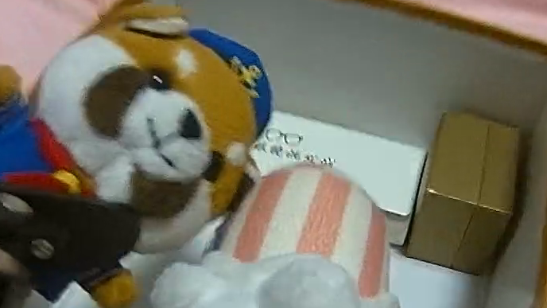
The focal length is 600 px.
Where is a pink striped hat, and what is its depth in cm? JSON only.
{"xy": [307, 207], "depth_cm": 15.7}
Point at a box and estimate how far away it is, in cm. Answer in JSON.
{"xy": [466, 204], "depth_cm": 26.8}
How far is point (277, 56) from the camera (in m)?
0.328
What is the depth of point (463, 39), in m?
0.267
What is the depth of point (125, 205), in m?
0.150
